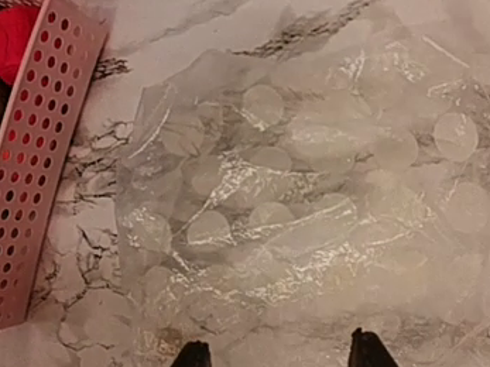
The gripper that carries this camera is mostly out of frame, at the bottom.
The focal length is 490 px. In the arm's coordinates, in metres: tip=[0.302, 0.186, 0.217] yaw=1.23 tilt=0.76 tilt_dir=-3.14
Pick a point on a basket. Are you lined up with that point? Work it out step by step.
Basket: pixel (68, 40)
Where the gripper would land if it went straight down: (373, 276)
Offset right in the image ~ -0.209 m
Offset up in the image ~ 0.169 m
Image right, in the arm's axes = (cos(yaw), sin(yaw)) = (cos(1.23), sin(1.23)) = (0.334, 0.942)
Image up, in the arm's axes = (-sin(yaw), cos(yaw)) = (-0.942, 0.334)
Move = offset right * image right + offset up * image up = -0.209 * (0.334, 0.942) + 0.169 * (-0.942, 0.334) = (-0.229, -0.140) m
Target = tip + move = (0.302, 0.186) + (-0.229, -0.140) = (0.073, 0.046) m
Length of the move = sqrt((-0.229)**2 + (-0.140)**2) = 0.268 m
Lined up (within 0.02 m)? 0.268 >= 0.02, so no
